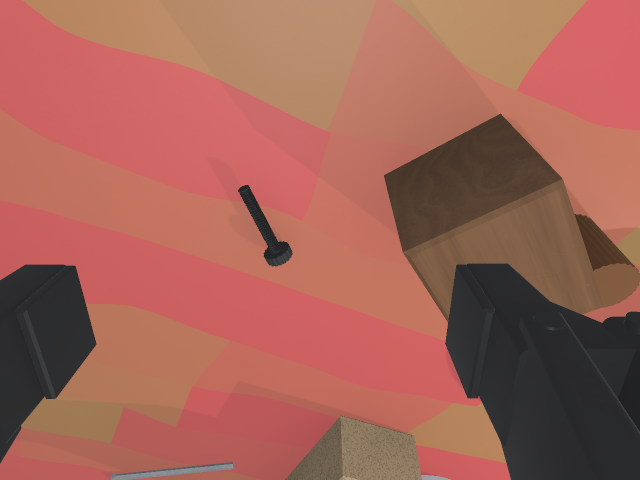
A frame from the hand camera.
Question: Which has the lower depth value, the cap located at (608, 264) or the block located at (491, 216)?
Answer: The block.

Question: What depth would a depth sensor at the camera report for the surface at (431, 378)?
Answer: Approx. 19.9 centimetres.

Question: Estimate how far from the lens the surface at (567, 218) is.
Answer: Approx. 9.7 centimetres.

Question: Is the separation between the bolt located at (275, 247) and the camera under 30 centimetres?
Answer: Yes.

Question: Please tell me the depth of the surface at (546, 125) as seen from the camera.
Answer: Approx. 12.8 centimetres.

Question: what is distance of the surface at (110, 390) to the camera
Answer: Approx. 20.5 centimetres.

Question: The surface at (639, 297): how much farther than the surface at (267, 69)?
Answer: Approx. 4.9 centimetres.

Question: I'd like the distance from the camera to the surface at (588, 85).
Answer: Approx. 12.1 centimetres.

